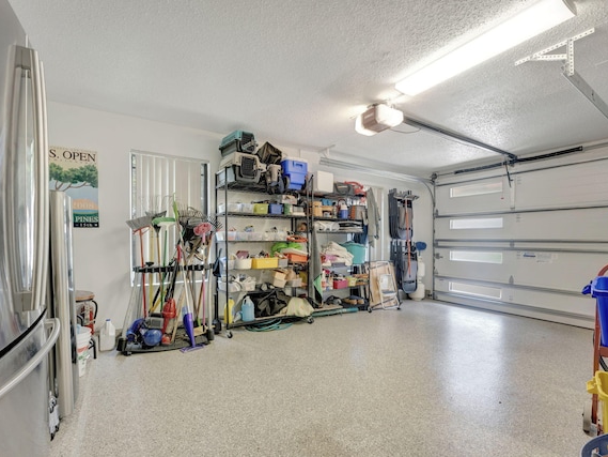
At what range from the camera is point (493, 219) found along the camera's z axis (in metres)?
5.49

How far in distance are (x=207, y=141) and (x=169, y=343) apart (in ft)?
8.50

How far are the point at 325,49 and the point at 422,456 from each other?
2749mm

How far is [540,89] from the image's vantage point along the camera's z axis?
9.44ft

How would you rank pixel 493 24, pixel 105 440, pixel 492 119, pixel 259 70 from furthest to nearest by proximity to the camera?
pixel 492 119 → pixel 259 70 → pixel 493 24 → pixel 105 440

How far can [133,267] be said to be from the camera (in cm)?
342

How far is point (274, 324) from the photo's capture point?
156 inches

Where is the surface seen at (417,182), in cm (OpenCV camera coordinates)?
(252, -103, 655)

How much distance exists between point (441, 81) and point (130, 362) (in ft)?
12.9

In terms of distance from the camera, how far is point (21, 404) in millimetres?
849

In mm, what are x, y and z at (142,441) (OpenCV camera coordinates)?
(-959, 1261, 1684)

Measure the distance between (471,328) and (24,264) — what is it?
4.76m

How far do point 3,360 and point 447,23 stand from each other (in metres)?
2.74

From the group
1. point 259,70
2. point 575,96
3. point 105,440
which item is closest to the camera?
point 105,440

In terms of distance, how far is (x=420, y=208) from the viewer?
263 inches

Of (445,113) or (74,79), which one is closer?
(74,79)

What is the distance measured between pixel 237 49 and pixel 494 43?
1.87 metres

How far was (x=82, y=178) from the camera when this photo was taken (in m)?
3.17

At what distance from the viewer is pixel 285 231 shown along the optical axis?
4.27m

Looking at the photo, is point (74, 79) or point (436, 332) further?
point (436, 332)

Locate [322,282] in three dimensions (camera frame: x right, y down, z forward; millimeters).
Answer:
(277, 836, 4539)

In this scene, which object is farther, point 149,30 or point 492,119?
point 492,119

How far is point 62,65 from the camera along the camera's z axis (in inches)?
93.4
